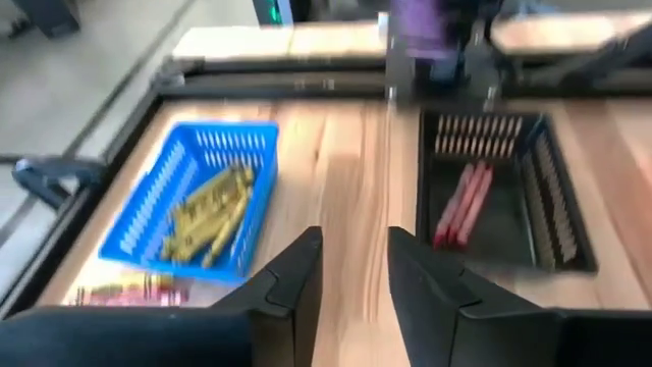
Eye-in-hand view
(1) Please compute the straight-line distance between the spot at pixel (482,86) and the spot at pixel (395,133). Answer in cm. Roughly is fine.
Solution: 11 centimeters
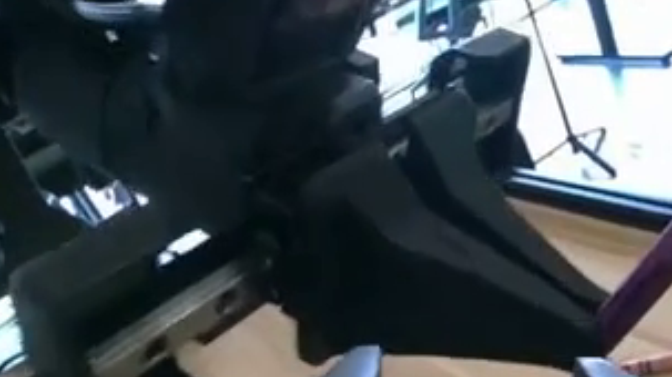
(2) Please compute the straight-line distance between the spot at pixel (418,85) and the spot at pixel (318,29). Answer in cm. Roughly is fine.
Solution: 5 centimeters
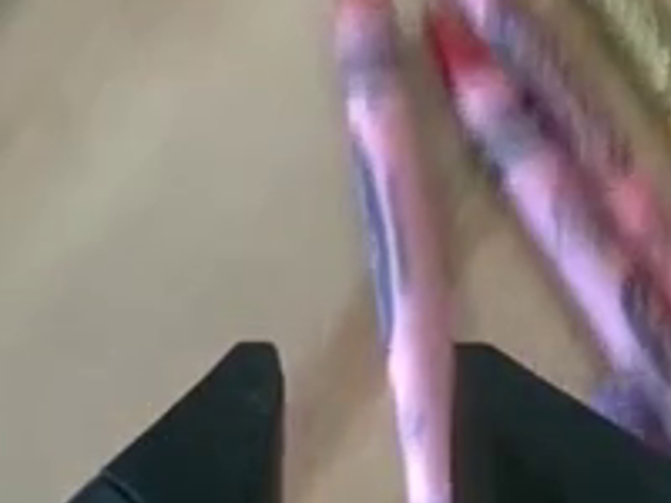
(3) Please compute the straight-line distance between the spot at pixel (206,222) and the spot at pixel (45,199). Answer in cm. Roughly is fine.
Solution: 2 centimeters
